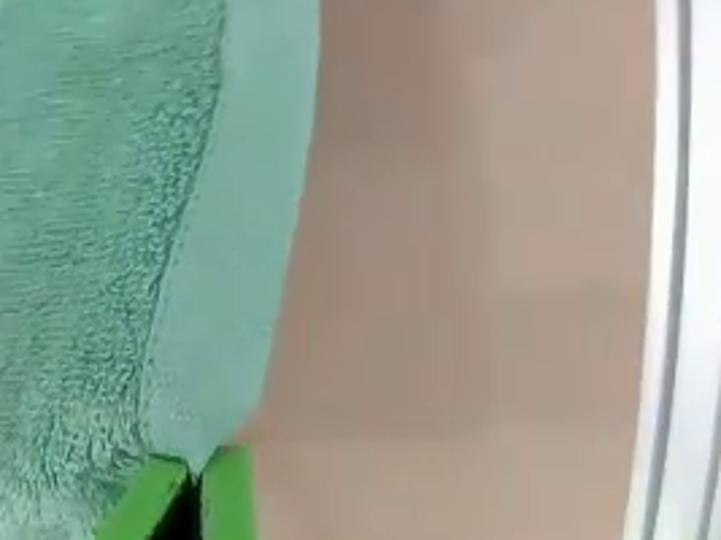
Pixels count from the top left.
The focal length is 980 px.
### What's the camera depth reading for point (700,290)?
about 15.4 inches

### What's the camera depth reading for point (708,195)?
about 15.1 inches

### What's the camera depth reading for point (28,120)?
about 7.6 inches

### What's the camera depth reading for point (371,52)?
about 8.4 inches

### What's the camera depth reading for point (473,511)?
about 9.6 inches

### What's the camera depth reading for point (530,244)?
about 9.1 inches

### In this picture, how far from the camera is point (711,133)?
about 14.9 inches

### What is the true 3D distance from point (711,133) to point (530,244)?
about 7.3 inches

